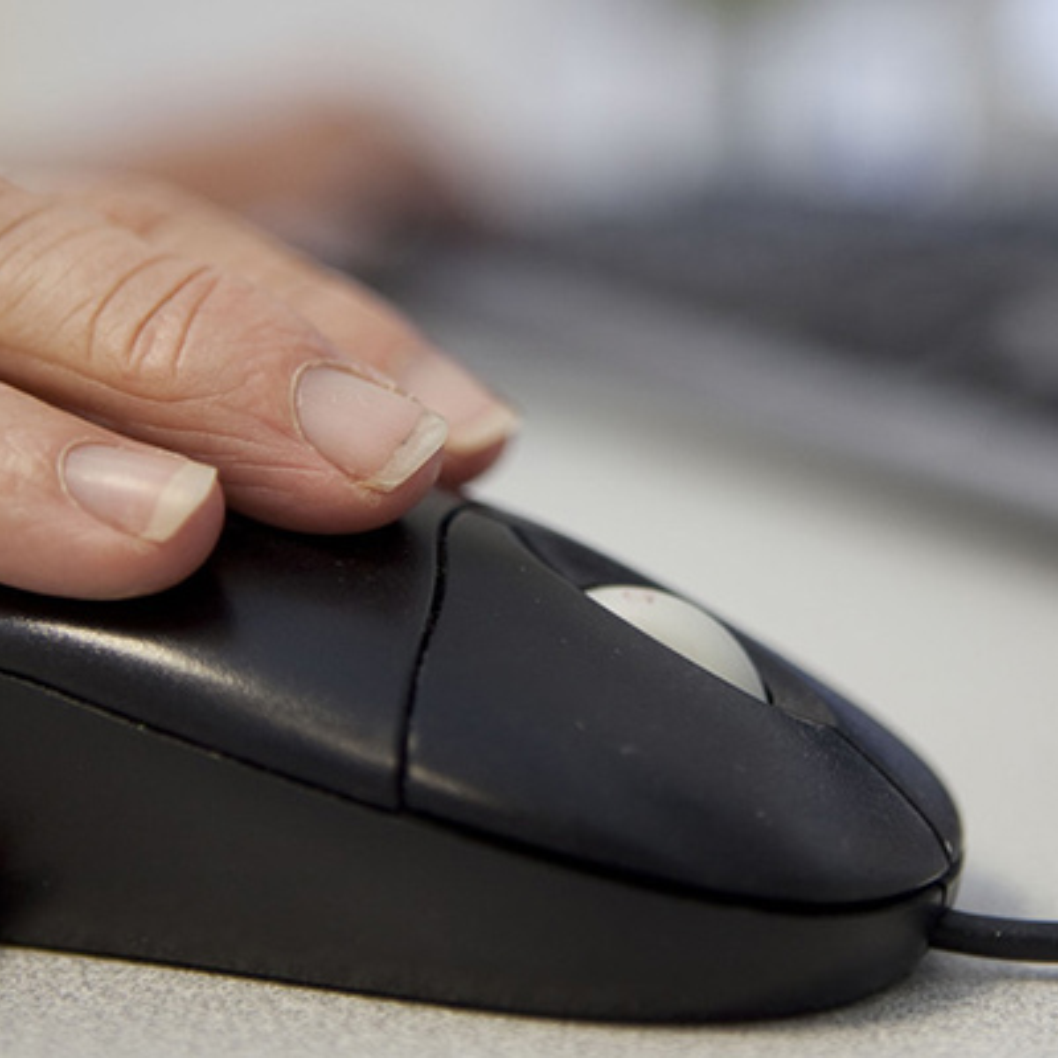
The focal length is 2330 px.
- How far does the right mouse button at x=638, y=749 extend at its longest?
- 4.6 cm, roughly.
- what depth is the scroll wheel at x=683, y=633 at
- It's about 21.4 cm away.
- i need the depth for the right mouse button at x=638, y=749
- About 19.6 cm.
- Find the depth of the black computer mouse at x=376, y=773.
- Estimated at 19.4 cm.
